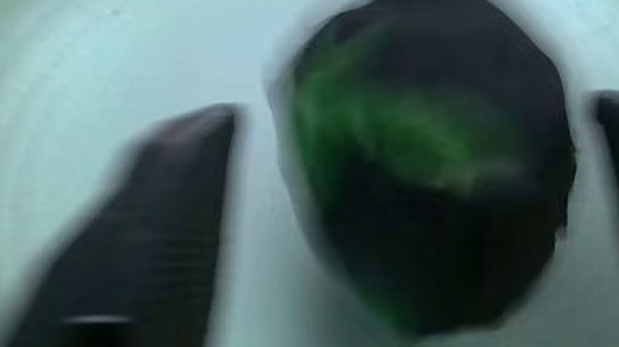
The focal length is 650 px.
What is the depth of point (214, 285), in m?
0.085
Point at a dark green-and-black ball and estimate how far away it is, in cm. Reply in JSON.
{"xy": [425, 153], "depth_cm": 8.1}
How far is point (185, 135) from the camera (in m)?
0.087
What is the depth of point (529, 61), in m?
0.095
